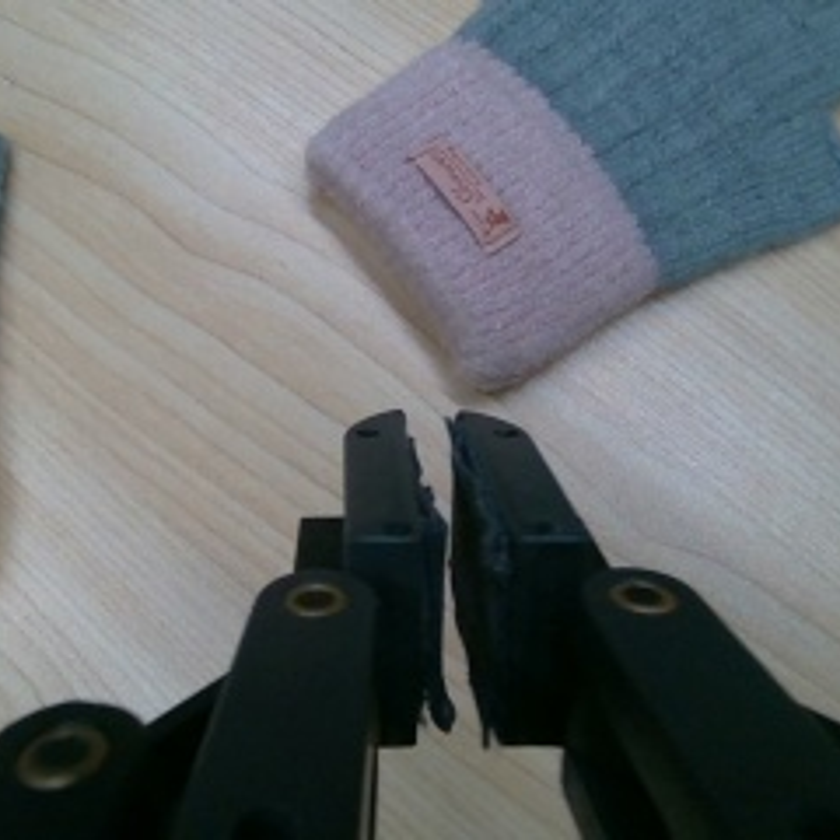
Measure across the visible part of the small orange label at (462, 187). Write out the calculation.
True size: about 3.1 cm
Endpoints: (428, 144), (506, 242)
Apparent size = sqrt((506 - 428)^2 + (242 - 144)^2) = 125 px
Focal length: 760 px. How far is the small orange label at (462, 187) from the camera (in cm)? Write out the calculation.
Depth = focal length * true size / apparent size = 760 * 3.1 / 125 = 18.8 cm
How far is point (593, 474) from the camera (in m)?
0.182
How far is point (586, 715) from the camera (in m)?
0.071
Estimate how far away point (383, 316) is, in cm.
19.1
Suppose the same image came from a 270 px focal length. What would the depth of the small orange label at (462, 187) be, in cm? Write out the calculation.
Depth = focal length * true size / apparent size = 270 * 3.1 / 125 = 6.7 cm
